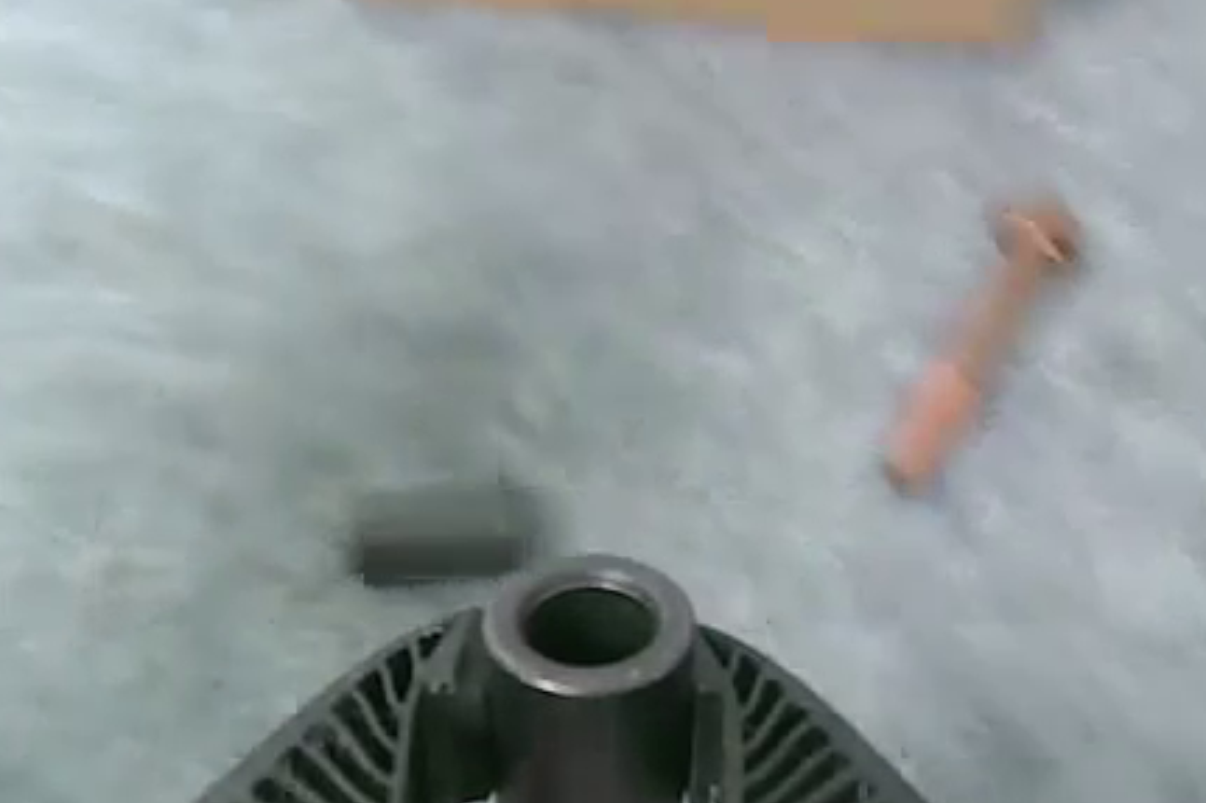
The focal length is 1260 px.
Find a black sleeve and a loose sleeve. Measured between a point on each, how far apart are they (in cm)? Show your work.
Black sleeve: at (583, 740), depth: about 11.5 cm
Loose sleeve: at (443, 533), depth: about 24.7 cm
Offset across the image: about 3.7 cm
Depth offset = 24.7 - 11.5 = 13.2 cm
Distance = sqrt(offset across the image^2 + depth offset^2) = sqrt(3.7^2 + 13.2^2) = 13.7 cm
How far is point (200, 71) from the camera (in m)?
0.330
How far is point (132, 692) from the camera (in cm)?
24.8
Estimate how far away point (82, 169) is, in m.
0.314
